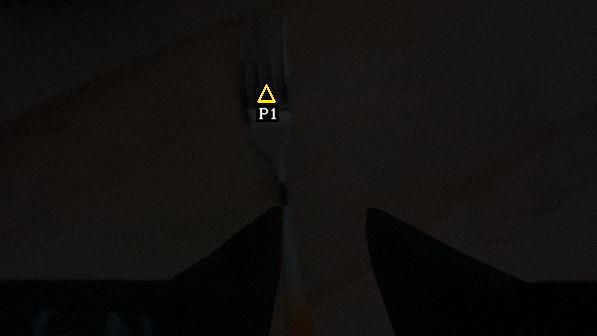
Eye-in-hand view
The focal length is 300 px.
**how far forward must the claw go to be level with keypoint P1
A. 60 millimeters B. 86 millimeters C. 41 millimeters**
C. 41 millimeters

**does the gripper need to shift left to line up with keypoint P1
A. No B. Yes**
B. Yes

